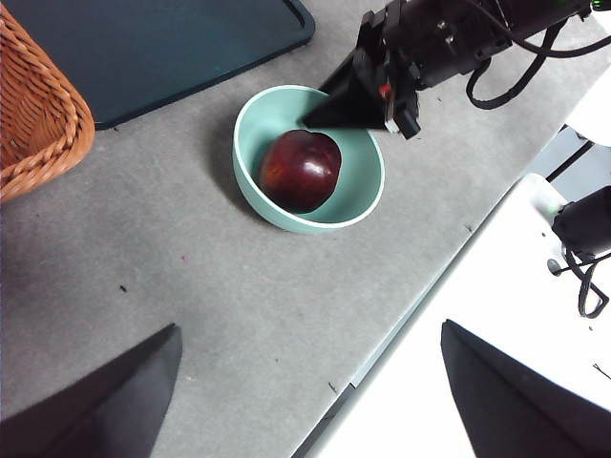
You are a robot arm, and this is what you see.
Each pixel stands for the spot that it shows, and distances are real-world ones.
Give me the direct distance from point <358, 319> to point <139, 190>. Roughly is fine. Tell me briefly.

Roughly 19 centimeters in a straight line.

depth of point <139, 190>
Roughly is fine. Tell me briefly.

It's about 32 centimeters away.

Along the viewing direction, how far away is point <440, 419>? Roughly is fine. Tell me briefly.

Looks like 34 centimeters.

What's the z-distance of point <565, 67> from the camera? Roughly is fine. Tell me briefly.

66 centimeters from the camera.

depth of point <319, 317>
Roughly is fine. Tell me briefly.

33 centimeters, roughly.

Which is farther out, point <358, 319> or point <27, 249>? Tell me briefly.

Point <358, 319>, I'd say.

